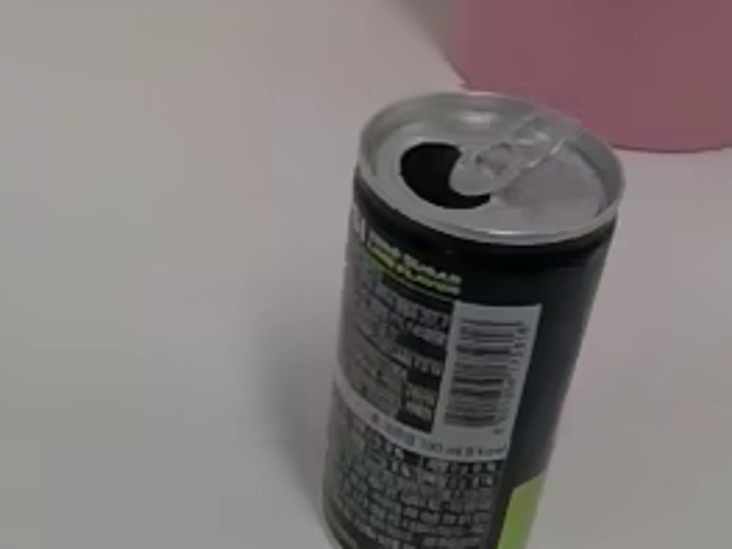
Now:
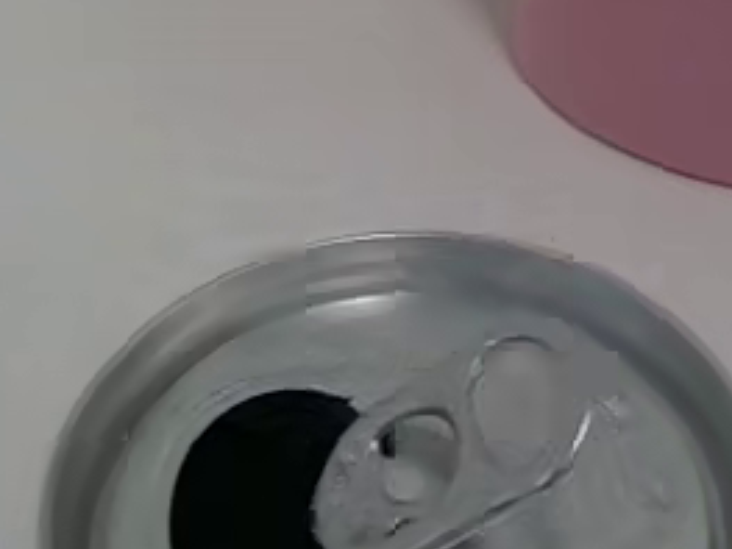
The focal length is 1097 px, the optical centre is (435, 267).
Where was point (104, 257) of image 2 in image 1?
[188, 176]
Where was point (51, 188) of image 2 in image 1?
[139, 133]
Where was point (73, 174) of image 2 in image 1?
[152, 125]
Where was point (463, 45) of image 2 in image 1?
[413, 51]
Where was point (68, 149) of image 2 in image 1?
[144, 109]
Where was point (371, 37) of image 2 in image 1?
[347, 43]
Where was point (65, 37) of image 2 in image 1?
[122, 35]
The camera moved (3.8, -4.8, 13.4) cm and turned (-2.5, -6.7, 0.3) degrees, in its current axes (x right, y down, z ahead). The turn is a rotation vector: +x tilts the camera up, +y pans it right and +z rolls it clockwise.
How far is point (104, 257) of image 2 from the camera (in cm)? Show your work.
In image 1: (188, 176)
Lens distortion: small
With the camera's turn undone = (188, 176) rotated by (2.5, 6.7, -0.3) degrees = (319, 131)
Parallax in x = 319 - 104 = 215 px
Pixels from centre = 319 - 435 = -116 px
Depth = (focal length × move right - pixels from centre × move ahead) / parallax = (1097 × 3.8 - (-116) × 13.4) / 215 = (4168.6 - (-1554.4)) / 215 = 5723 / 215 = 26.6 cm
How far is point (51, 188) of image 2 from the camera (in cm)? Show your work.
In image 1: (139, 133)
Lens distortion: small
With the camera's turn undone = (139, 133) rotated by (2.5, 6.7, -0.3) degrees = (271, 89)
Parallax in x = 271 - 51 = 220 px
Pixels from centre = 271 - 435 = -164 px
Depth = (focal length × move right - pixels from centre × move ahead) / parallax = (1097 × 3.8 - (-164) × 13.4) / 220 = (4168.6 - (-2197.6)) / 220 = 6366.2 / 220 = 28.9 cm
